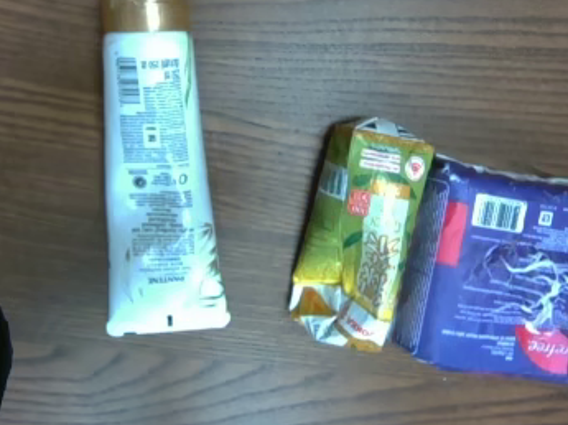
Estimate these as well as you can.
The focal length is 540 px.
**Question:** In the approach direction, what's the distance between the fingertips and the white tube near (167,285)?
**Answer:** Approximately 18.3 cm.

**Question:** can u tell if the purple packet is left or right of gripper
**Answer:** Hmm, right.

**Question:** the depth at the purple packet?
**Answer:** I'd say 31.6 cm.

